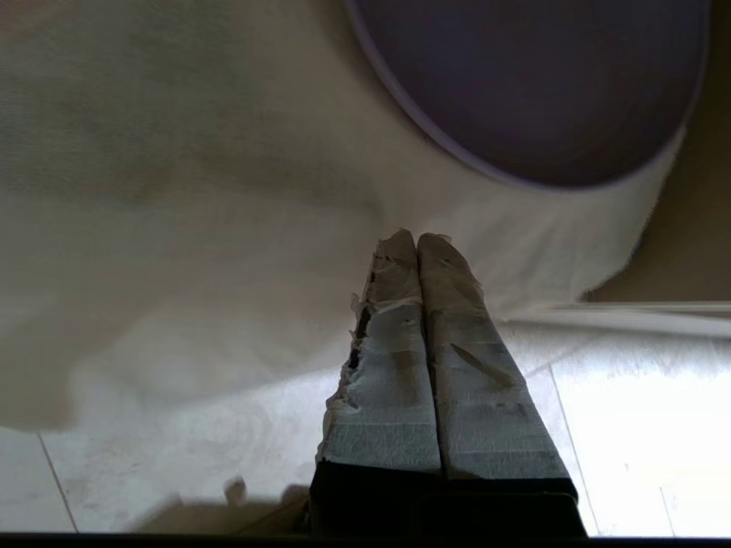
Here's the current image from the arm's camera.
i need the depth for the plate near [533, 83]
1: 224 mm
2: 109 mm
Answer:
1
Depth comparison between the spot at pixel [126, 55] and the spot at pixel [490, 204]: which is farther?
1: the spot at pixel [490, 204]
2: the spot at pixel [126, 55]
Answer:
1
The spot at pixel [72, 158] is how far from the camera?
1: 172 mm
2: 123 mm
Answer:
1
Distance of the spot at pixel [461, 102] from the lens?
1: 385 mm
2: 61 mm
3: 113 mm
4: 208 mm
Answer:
4
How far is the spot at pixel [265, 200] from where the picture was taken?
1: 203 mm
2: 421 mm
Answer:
1
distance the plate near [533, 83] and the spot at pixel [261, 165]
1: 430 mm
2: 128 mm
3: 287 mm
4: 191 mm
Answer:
2
